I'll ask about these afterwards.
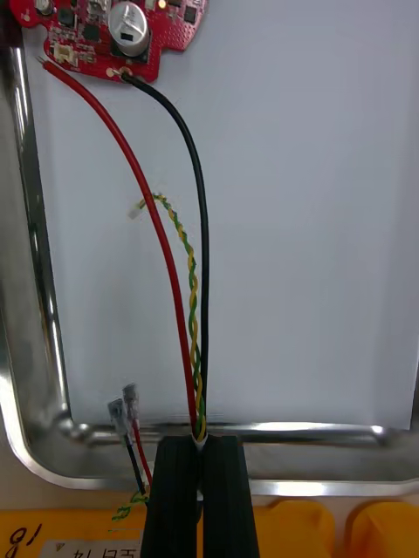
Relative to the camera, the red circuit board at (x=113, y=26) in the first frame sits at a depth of 14 cm.
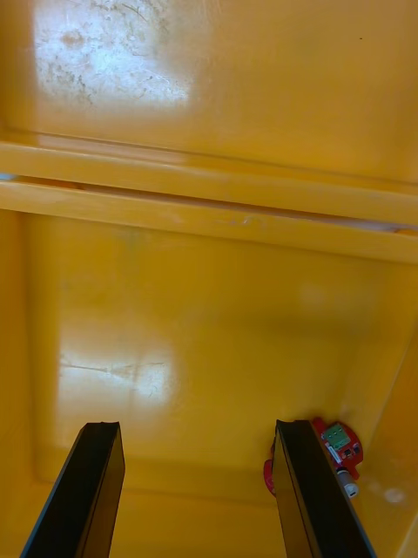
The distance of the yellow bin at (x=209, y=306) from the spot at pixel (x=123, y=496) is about 21 cm.
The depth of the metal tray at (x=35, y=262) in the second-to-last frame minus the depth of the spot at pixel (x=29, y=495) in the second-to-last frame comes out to -5 cm.
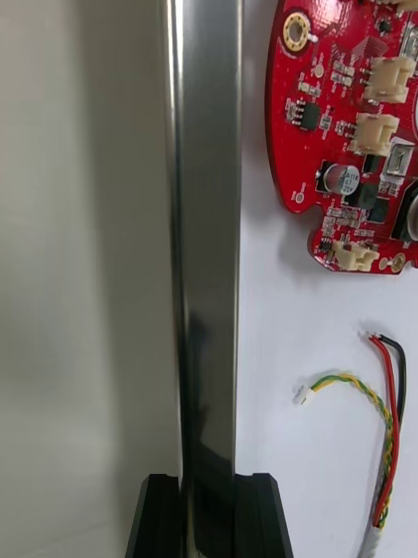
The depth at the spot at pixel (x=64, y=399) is 10 cm.
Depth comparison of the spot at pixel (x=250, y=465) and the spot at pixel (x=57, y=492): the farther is the spot at pixel (x=250, y=465).
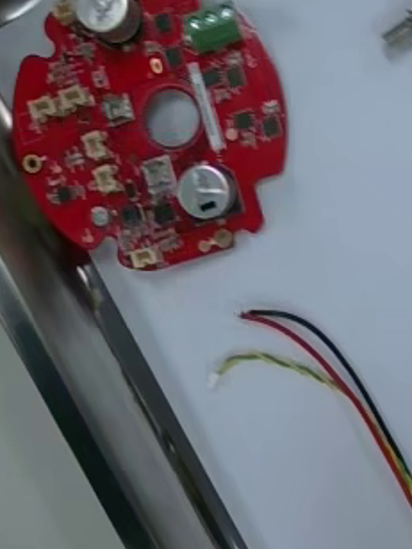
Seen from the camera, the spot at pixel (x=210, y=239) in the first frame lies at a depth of 18 cm.
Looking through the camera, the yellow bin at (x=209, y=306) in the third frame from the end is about 26 cm away.
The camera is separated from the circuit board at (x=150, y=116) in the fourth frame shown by 24 cm.
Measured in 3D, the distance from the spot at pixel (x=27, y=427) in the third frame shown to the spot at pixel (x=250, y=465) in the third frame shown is 7 cm.
